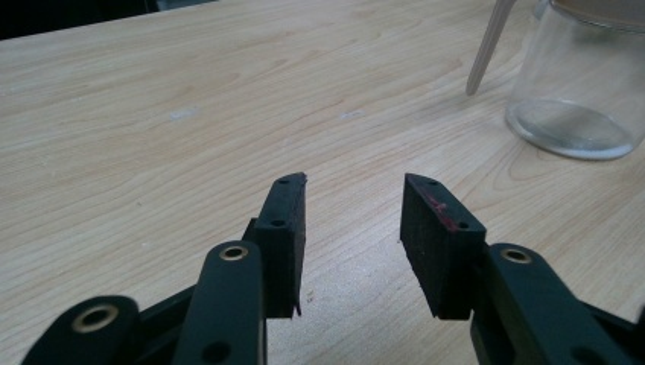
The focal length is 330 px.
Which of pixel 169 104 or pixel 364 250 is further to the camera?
pixel 169 104

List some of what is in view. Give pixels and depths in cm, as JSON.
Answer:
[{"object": "jar", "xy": [578, 82], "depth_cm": 17.9}]

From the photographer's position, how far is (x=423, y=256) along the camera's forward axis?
0.290 feet

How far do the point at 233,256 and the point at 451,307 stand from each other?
5.2 centimetres

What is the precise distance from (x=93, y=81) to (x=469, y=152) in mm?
319

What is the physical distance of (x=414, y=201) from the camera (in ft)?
0.308

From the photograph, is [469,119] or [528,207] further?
[469,119]

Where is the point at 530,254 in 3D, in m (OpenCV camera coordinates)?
(0.043, 0.015, 0.068)

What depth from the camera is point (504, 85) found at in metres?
0.271

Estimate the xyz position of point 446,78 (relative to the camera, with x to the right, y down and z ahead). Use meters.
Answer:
(0.106, -0.090, 0.282)

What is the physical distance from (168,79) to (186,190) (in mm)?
152

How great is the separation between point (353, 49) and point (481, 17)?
0.183 m

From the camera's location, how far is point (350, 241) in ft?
0.534

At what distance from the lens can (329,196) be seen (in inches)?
7.26

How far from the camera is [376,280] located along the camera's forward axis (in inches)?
5.79

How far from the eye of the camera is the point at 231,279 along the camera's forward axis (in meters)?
0.061

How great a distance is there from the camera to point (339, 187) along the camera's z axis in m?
0.189
